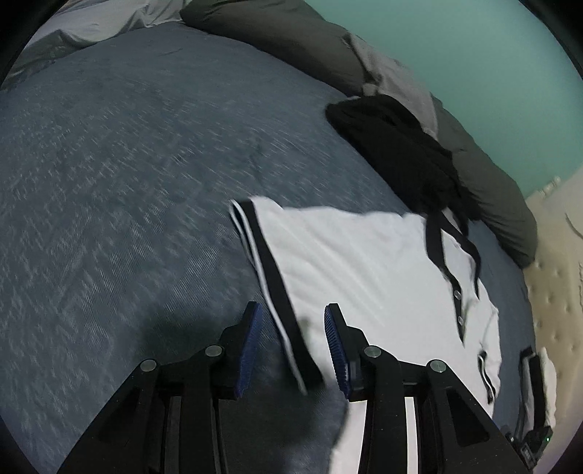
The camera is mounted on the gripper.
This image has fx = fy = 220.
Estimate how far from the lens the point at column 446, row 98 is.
Around 59.3 centimetres.
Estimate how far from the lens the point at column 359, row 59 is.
Around 38.3 centimetres.
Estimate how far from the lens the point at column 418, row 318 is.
Around 22.4 centimetres.
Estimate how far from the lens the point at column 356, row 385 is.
Around 6.4 centimetres.
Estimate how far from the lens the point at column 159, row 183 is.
Around 16.0 centimetres.
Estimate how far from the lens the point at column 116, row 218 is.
Around 13.0 centimetres.
